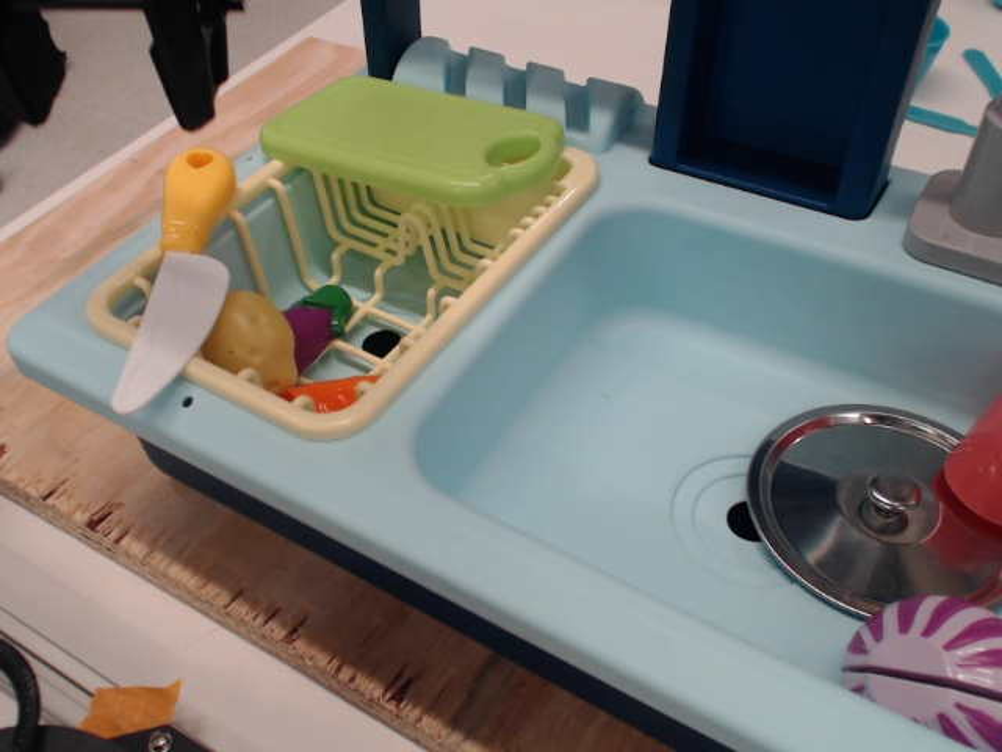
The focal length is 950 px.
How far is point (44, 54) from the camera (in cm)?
31.5
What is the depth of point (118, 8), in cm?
28.5
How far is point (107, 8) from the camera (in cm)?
28.5
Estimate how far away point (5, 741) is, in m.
0.265
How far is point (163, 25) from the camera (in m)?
0.277
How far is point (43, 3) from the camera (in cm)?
28.5
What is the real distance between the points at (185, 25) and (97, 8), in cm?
3.2
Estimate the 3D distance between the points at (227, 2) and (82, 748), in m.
0.216
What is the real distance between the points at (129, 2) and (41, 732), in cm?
21.2
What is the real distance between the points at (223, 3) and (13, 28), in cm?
7.5
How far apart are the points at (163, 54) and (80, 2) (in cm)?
2.8
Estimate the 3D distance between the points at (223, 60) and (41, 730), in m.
0.212
